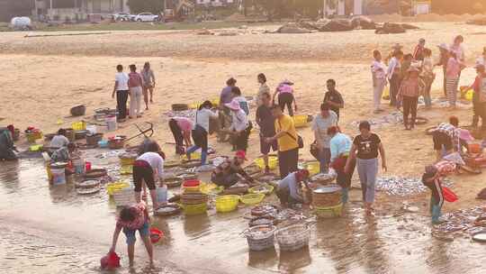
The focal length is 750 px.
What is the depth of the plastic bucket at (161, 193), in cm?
1437.1
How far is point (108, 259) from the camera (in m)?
11.406
